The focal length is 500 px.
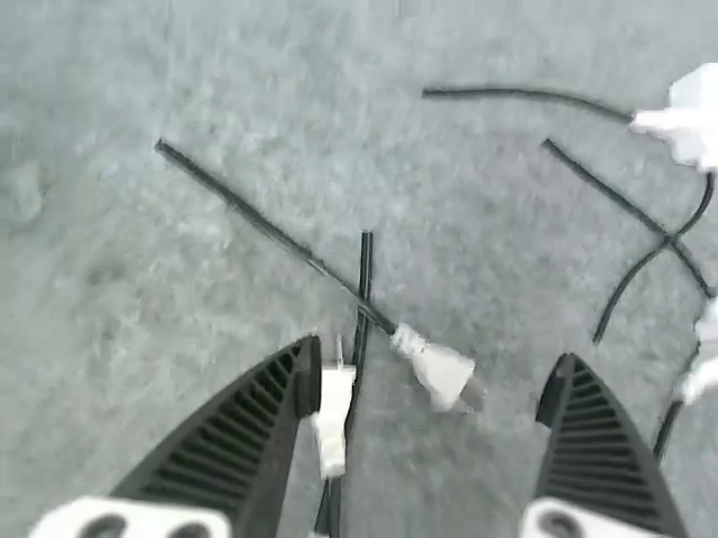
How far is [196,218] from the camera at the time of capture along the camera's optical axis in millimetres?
220

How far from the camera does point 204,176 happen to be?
224 millimetres

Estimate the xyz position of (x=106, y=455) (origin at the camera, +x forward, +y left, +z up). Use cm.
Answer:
(19.1, 9.9, -7.0)

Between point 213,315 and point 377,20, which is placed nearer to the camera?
point 213,315

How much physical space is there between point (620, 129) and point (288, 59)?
19.4cm

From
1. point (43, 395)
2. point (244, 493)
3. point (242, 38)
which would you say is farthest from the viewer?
point (242, 38)

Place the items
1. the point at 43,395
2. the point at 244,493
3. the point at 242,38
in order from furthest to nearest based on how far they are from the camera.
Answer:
the point at 242,38
the point at 43,395
the point at 244,493

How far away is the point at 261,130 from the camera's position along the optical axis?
237 millimetres

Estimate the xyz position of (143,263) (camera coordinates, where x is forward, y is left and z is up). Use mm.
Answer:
(210, 94, 2)

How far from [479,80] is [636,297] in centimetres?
14.5

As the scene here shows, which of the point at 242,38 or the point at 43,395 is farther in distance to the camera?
the point at 242,38

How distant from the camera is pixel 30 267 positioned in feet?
0.655

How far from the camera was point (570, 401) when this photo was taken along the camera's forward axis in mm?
105

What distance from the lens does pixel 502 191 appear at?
265mm

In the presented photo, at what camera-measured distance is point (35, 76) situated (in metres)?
0.216

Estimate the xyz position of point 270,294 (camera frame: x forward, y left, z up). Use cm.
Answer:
(22.0, 4.3, -1.1)

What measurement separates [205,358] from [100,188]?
84 mm

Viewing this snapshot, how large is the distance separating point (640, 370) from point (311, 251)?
0.179 meters

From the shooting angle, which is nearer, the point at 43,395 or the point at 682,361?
the point at 43,395

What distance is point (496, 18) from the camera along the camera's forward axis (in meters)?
0.290

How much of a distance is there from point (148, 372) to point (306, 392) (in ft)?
0.362

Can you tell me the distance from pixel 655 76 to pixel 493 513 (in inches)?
10.73

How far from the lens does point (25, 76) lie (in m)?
0.215
